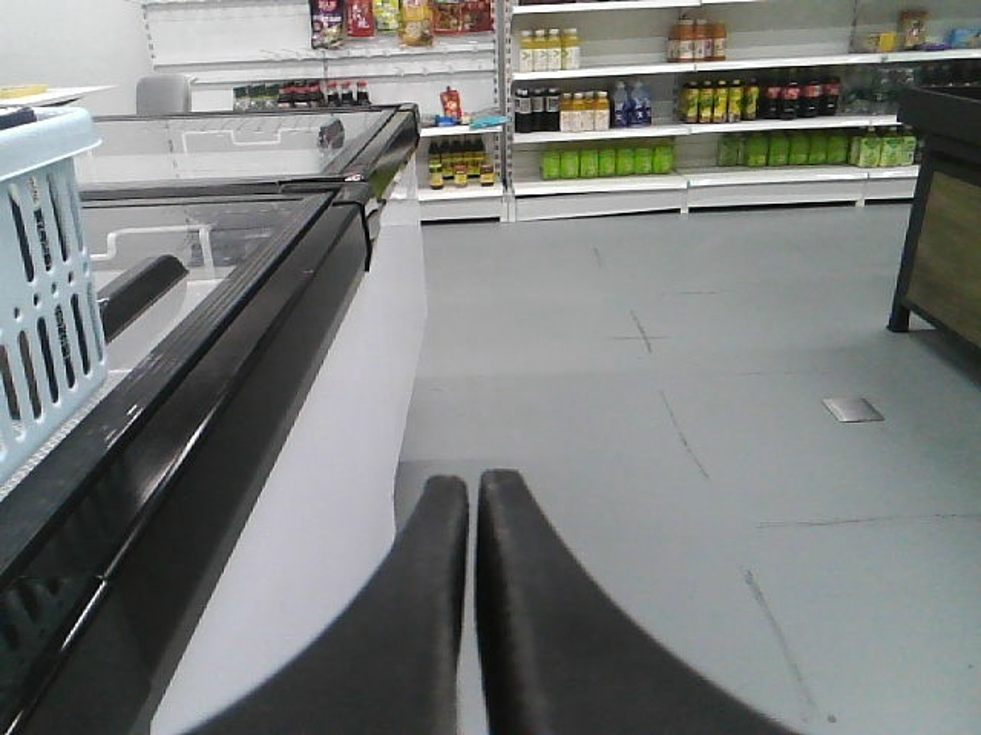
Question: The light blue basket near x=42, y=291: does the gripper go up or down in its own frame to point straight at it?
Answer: down

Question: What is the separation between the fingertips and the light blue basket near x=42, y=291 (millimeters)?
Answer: 322 mm

